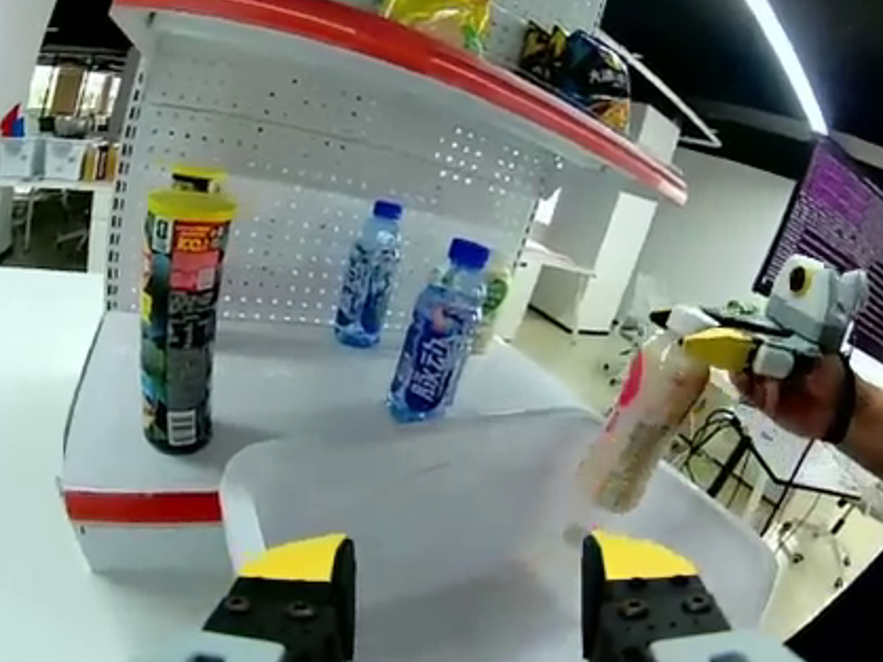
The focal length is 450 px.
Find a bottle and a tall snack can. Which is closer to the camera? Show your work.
Bottle: pixel (444, 320), depth ~ 43.5 cm
Tall snack can: pixel (186, 223), depth ~ 24.4 cm
Compare the depths: 24.4 < 43.5
Closer: tall snack can
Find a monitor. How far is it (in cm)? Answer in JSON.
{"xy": [839, 223], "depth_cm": 64.9}
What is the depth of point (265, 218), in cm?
56.9
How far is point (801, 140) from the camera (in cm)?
306.0
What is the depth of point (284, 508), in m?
0.289
